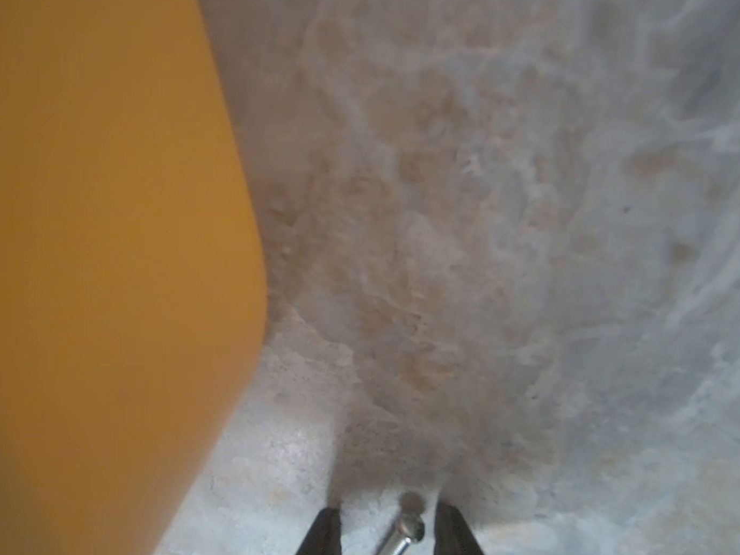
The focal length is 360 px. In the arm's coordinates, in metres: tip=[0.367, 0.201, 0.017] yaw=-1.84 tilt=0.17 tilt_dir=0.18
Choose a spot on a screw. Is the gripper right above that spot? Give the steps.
Screw: at (408, 532)
Spot straight below the gripper: (389, 519)
Error right in the image ≈ 0.005 m
Error up in the image ≈ -0.004 m
Image right, in the arm's axes = (cos(yaw), sin(yaw)) = (cos(-1.84), sin(-1.84)) = (-0.266, -0.964)
Image up, in the arm's axes = (-sin(yaw), cos(yaw)) = (0.964, -0.266)
Move = error right · image right + error up · image up = 0.005 · (-0.266, -0.964) + (-0.004) · (0.964, -0.266) = (-0.005, -0.004) m
New position = tip + move = (0.367, 0.201) + (-0.005, -0.004) = (0.362, 0.197) m
Distance to move = √((-0.005)² + (-0.004)²) = 0.006 m
Lined up (within 0.02 m)? 0.006 < 0.02, so yes
